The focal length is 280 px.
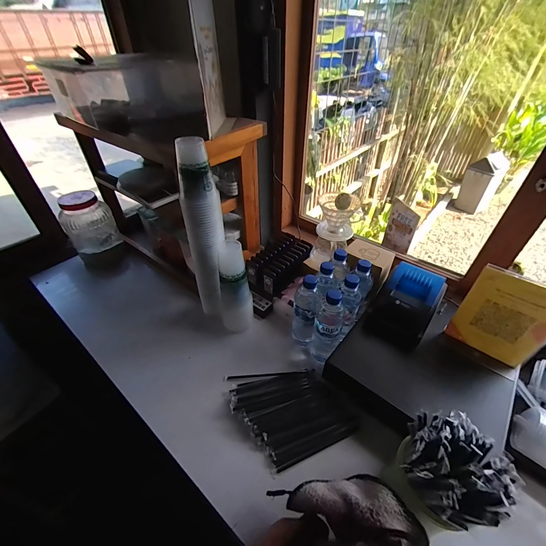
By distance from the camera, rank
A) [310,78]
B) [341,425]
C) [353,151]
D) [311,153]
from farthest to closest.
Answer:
1. [353,151]
2. [311,153]
3. [310,78]
4. [341,425]

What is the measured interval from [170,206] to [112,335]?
1.660 ft

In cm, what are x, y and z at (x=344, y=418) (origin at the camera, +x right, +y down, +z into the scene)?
(15.4, 31.5, 59.8)

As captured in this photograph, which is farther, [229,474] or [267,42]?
[267,42]

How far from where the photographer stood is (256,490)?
20.08 inches

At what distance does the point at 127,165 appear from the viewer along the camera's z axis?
100.2 cm

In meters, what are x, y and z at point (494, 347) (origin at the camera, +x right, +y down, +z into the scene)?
(0.485, 0.164, 0.606)

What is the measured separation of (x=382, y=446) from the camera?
1.818 ft

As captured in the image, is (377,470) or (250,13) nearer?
(377,470)

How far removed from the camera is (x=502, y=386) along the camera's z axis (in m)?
0.582

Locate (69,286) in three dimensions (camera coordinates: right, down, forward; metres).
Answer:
(-0.638, 0.043, 0.866)

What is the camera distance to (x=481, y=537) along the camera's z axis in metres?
0.465

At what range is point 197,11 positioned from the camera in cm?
51.2

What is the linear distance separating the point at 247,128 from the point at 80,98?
50.6 cm

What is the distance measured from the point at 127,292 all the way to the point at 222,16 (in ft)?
3.298

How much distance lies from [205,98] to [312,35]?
1.262 feet

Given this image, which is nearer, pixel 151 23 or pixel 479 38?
pixel 151 23

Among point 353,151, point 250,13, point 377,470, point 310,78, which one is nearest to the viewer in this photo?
point 377,470

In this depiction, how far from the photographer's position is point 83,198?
2.875 feet

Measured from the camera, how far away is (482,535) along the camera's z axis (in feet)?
1.527

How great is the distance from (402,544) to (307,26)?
1020mm

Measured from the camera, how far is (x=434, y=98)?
2214 millimetres

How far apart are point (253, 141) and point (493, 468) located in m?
0.807
